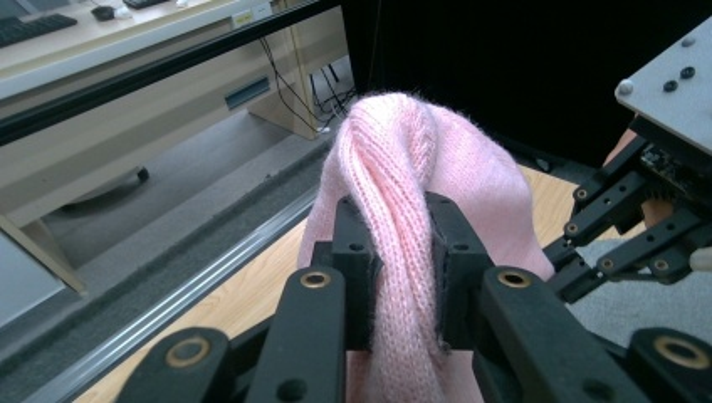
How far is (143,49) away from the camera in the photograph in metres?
1.124

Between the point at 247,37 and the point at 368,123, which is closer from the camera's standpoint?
the point at 368,123

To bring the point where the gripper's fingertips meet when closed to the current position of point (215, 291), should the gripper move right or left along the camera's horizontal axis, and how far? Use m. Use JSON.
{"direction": "left", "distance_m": 0.209}

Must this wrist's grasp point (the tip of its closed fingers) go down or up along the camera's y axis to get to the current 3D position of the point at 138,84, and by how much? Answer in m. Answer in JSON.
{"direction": "up", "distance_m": 0.288}

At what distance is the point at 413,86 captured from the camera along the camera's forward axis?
1653mm

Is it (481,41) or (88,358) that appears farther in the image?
(481,41)

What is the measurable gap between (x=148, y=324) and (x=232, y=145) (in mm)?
1003

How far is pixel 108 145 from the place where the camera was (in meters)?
1.184

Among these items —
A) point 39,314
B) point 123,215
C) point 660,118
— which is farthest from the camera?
point 123,215

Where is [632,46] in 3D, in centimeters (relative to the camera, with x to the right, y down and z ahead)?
(80.3, -45.4, 105.4)

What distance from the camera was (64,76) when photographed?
1003mm

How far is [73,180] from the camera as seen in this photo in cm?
115.0

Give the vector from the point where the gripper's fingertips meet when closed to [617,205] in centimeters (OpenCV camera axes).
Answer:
(13.7, -0.5, 9.0)

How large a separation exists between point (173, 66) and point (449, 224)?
3.316 feet

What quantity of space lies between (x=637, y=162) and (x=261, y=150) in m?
1.765

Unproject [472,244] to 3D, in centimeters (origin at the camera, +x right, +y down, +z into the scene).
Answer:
(2.6, 1.0, 8.2)

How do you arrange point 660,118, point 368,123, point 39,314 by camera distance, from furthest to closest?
point 39,314 → point 660,118 → point 368,123

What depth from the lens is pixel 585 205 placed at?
8.54 inches

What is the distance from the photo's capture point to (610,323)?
0.418 metres

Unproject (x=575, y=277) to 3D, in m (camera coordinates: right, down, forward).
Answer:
(0.124, 0.043, 0.205)

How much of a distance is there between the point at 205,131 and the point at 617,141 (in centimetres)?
190.6

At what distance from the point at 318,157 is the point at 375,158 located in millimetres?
1659

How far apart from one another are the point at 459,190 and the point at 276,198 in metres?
1.462

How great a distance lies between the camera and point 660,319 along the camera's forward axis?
41.5 cm

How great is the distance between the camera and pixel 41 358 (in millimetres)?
1122

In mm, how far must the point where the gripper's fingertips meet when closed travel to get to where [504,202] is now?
66

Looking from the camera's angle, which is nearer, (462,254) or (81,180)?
(462,254)
